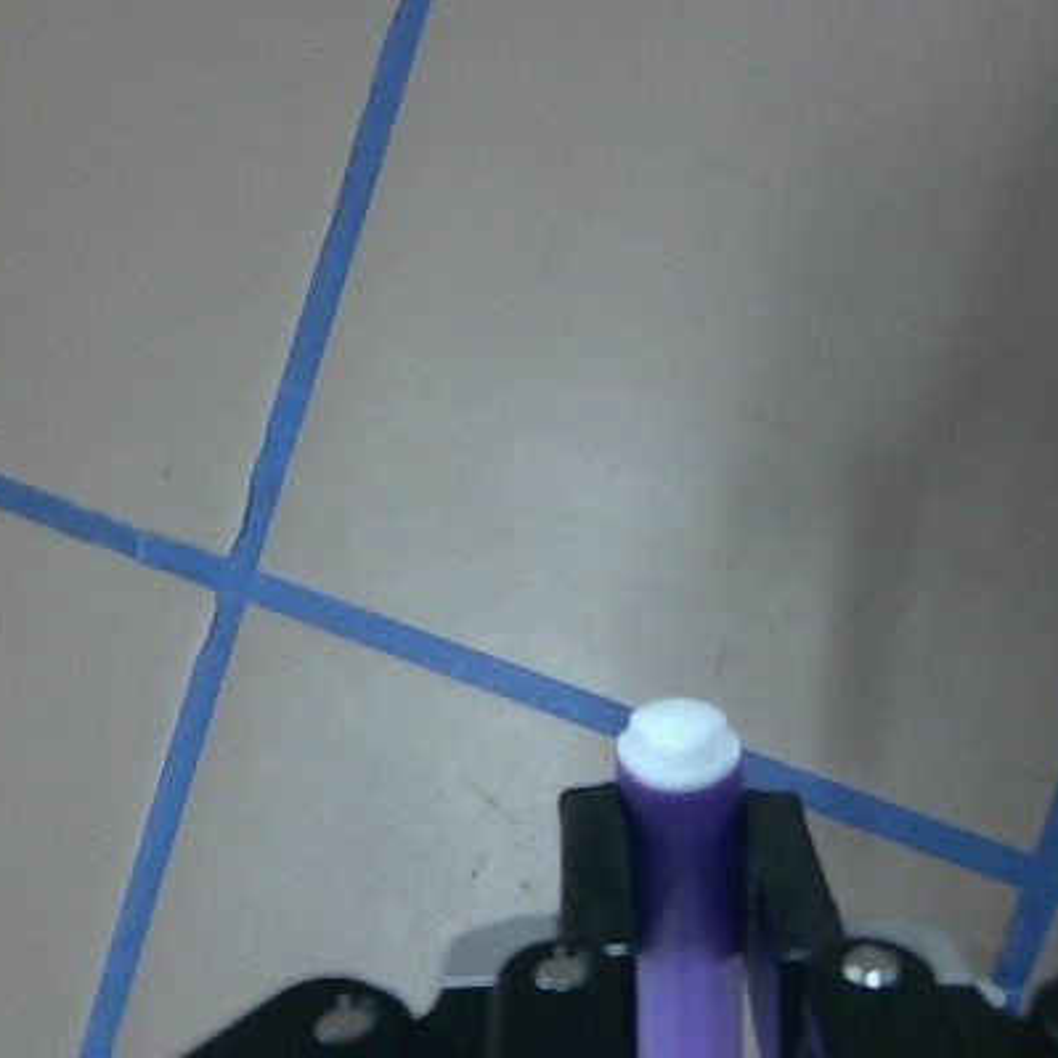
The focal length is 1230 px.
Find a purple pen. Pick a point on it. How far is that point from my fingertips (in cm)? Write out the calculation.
Where the fingertips would meet: pixel (680, 867), depth ≈ 16.0 cm
Purple pen: pixel (680, 754), depth ≈ 14.7 cm
Ahead = object depth − fingertip depth = 14.7 − 16.0 = -1.3 cm
Right of the fingertips ≈ -0.1 cm
Down from the fingertips ≈ -1.8 cm
Total distance = √(ahead² + right² + down²) = √((-1.3)² + (-0.1)² + (-1.8)²) = 2.2 cm
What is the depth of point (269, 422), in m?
0.38
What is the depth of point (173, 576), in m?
0.39
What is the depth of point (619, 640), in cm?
35.9
